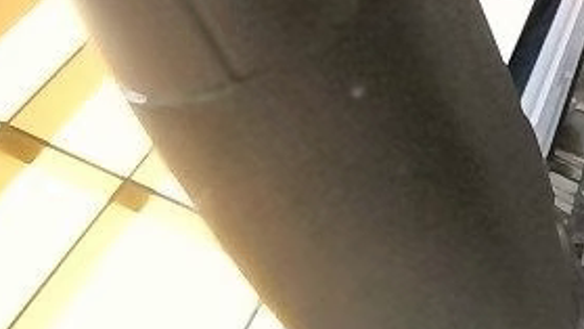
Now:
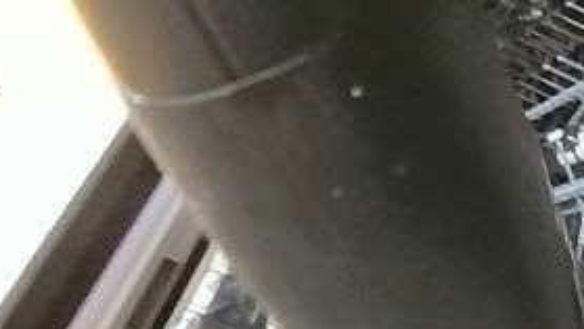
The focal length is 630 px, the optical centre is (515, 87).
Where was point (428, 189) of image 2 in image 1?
on the gripper
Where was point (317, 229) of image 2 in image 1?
on the gripper
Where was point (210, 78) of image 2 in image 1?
on the gripper
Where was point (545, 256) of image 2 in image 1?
on the gripper
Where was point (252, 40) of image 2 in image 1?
on the gripper
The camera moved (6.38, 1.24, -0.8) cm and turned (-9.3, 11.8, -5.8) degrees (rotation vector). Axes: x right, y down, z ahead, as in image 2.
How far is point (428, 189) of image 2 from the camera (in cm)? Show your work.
Same point in image 1: it moves with the camera, so can't triangulate
Depth: about 6.4 cm
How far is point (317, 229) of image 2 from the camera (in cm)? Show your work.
Same point in image 1: it moves with the camera, so can't triangulate
Depth: about 6.4 cm
